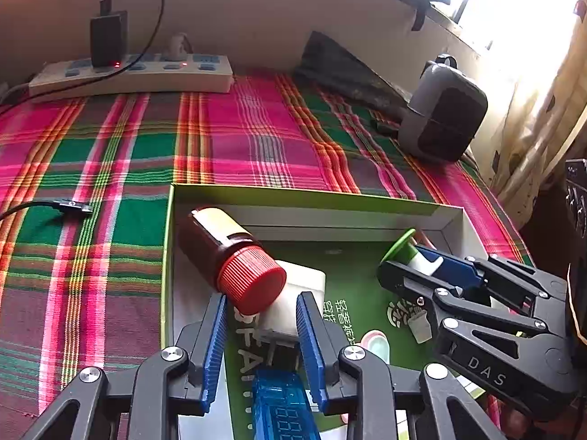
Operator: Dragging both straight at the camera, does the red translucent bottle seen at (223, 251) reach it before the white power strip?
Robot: Yes.
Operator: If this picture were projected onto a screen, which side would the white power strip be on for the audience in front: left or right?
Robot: Left.
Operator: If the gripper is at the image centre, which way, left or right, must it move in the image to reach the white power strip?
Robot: Left.
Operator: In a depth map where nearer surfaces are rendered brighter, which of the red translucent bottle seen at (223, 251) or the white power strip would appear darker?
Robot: The white power strip.
